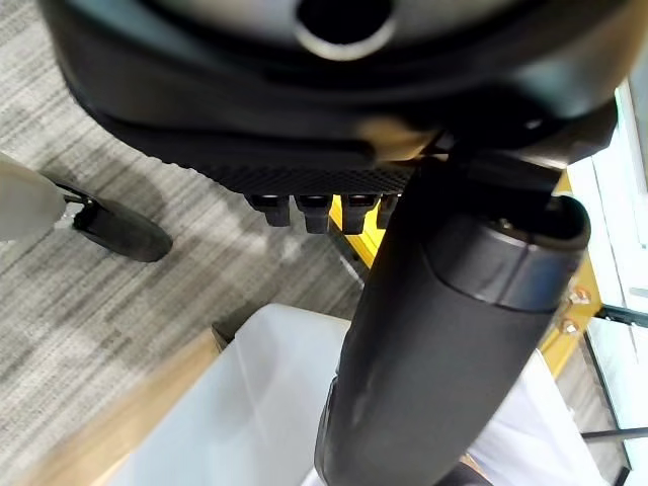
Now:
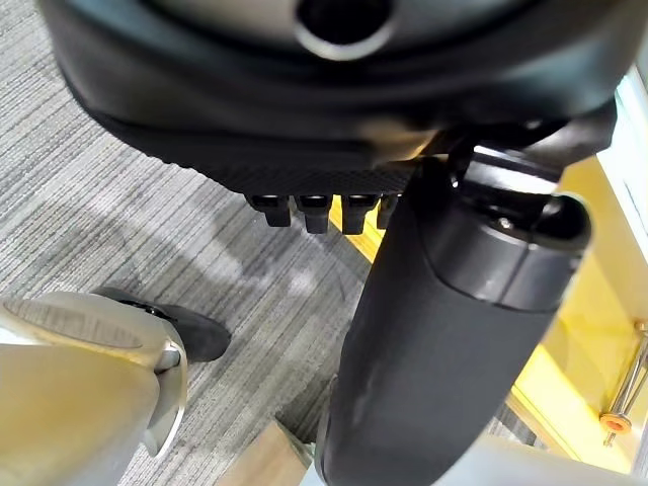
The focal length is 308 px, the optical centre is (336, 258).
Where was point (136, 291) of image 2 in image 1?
[76, 180]
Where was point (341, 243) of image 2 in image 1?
hidden
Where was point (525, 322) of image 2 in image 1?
on the gripper
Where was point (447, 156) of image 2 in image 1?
on the gripper
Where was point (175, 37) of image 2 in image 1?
on the gripper
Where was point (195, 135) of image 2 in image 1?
on the gripper
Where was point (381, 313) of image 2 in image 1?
on the gripper
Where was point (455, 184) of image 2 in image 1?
on the gripper
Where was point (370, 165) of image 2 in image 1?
on the gripper
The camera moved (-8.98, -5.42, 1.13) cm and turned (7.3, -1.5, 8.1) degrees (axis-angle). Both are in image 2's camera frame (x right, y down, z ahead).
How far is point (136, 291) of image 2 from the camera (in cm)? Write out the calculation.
Same point in image 1: (76, 180)
Lens distortion: small
Without the rotation = (76, 180) rotated by (-7.3, 1.5, -8.1) degrees = (88, 257)
Shift in x = 88 - 136 = -48 px
Pixels from centre = 88 - 336 = -248 px
Depth = (focal length * move right - pixels from centre * move ahead) / shift = (308 * (-8.98) - (-248) * 1.13) / (-48) = (-2765.84 - (-280.24)) / (-48) = -2485.6 / (-48) = 51.8 cm
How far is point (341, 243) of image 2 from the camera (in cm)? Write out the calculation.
Same point in image 1: hidden, so can't triangulate
Estimated depth ~ 64.2 cm
